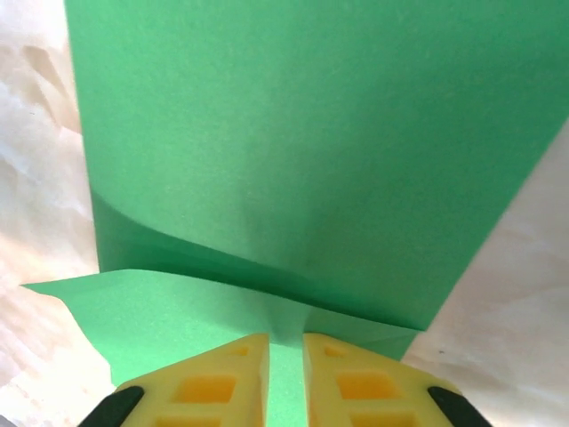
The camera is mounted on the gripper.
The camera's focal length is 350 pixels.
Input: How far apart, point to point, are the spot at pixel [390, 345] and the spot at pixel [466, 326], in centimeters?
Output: 1.8 cm.
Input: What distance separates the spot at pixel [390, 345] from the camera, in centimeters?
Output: 8.4 cm.
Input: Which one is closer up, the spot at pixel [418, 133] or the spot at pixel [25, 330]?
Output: The spot at pixel [418, 133].
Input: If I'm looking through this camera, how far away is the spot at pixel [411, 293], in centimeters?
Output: 7.6 cm.
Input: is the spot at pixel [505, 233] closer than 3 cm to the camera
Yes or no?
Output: No.
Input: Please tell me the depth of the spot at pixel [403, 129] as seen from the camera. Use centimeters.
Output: 6.2 cm.
